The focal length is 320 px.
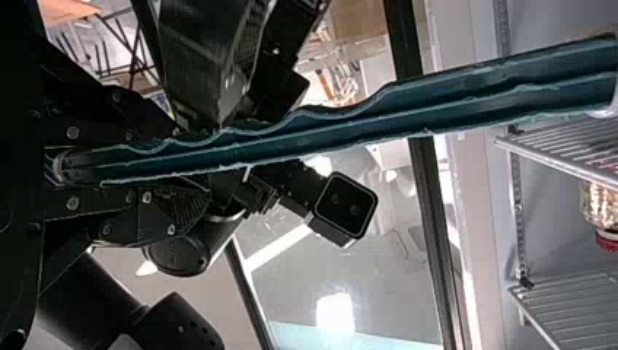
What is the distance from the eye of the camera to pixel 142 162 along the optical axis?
11.1 cm

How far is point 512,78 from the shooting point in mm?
81

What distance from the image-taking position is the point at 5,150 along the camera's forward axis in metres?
0.090

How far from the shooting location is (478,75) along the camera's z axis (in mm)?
82

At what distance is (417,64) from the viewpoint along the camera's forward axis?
0.949 meters

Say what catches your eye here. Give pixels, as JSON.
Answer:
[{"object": "teal basket handle", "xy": [328, 131]}]

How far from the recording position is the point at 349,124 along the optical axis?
0.092m

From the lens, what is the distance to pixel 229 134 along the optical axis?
0.326 feet
